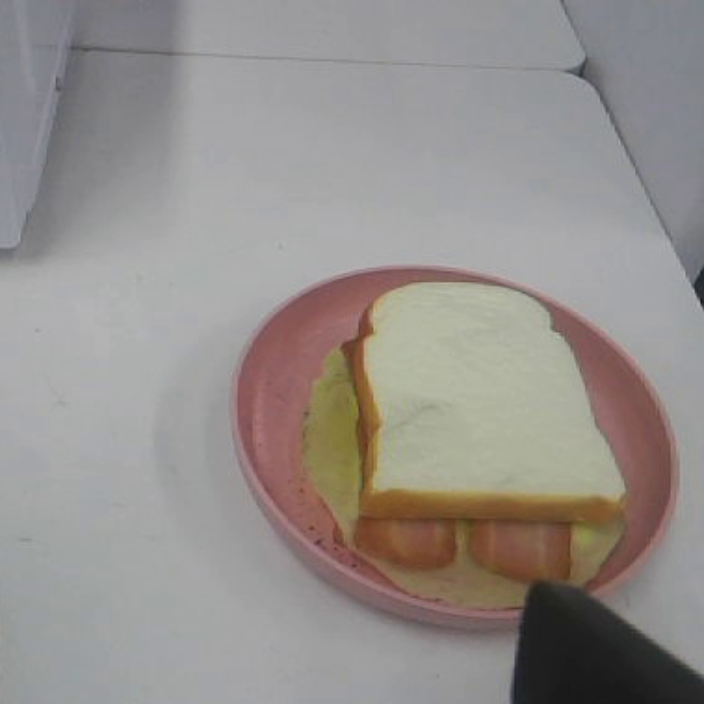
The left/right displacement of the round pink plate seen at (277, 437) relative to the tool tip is 16 mm to the right.
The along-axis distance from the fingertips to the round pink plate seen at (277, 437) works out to 312 mm.
